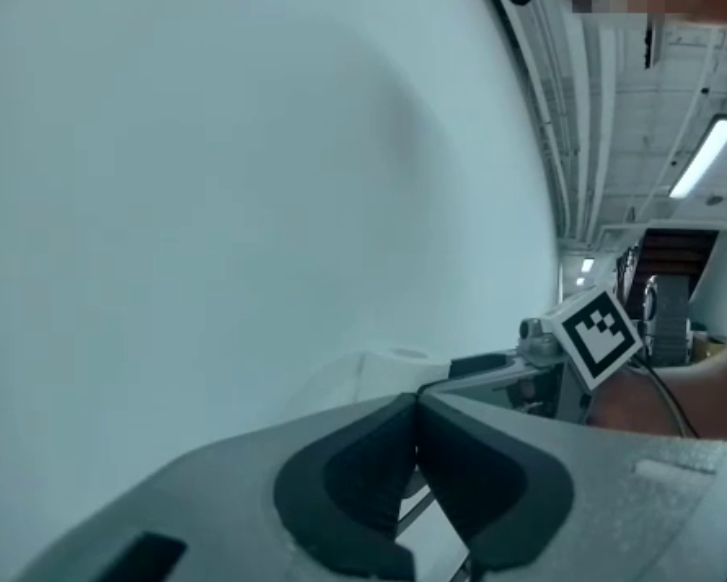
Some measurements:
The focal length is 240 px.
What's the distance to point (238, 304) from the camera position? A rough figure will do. 7 in
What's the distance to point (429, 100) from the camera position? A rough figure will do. 13 in
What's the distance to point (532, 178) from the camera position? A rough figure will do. 42 in
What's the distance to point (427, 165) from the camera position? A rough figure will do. 13 in
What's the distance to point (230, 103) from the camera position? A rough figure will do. 6 in
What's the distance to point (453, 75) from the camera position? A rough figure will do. 15 in
